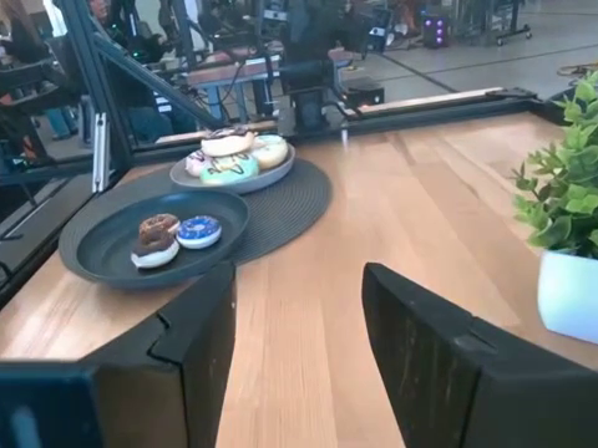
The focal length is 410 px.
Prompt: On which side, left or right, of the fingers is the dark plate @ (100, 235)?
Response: Left

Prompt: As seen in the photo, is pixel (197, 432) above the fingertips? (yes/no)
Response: No

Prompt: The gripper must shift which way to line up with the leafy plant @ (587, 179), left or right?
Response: Right

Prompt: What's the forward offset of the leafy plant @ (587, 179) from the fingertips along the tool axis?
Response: 0.118 m

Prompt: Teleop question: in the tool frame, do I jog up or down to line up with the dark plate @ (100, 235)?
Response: Down

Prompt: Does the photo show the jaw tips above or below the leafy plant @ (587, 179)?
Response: Below

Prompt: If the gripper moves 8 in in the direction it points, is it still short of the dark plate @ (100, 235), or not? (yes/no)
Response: Yes

